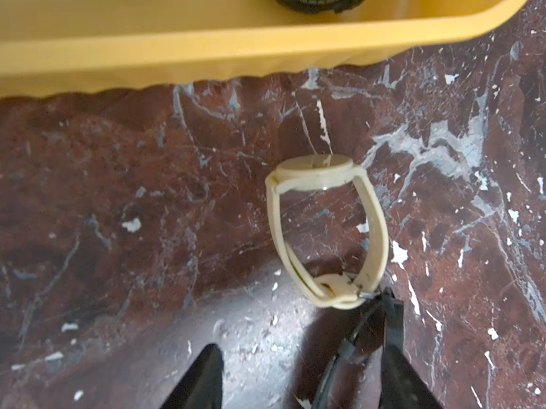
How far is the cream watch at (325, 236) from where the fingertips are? Roughly 6.4 cm.
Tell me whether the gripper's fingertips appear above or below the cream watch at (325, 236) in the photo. Below.
